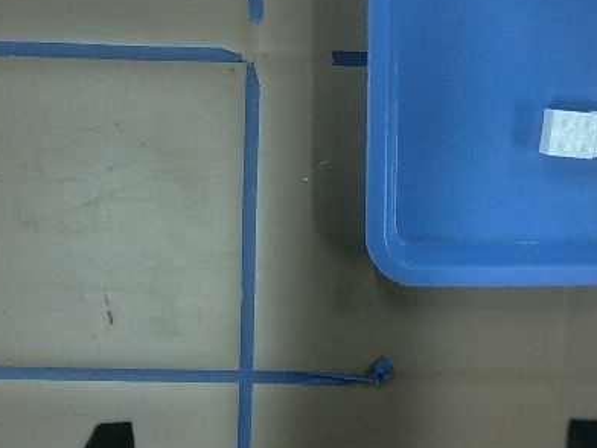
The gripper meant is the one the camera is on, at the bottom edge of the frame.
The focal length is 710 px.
Q: vertical distance from gripper axis to the block located at 567,130 (gripper frame), in inches? Reply in plain English.
A: Nudge it 2.0 in up.
Q: is the gripper right of the block located at 567,130
True or false?
A: False.
Q: Say the depth of the block located at 567,130. (Unit: inches) Reply in plain English.
A: I'd estimate 19.4 in.
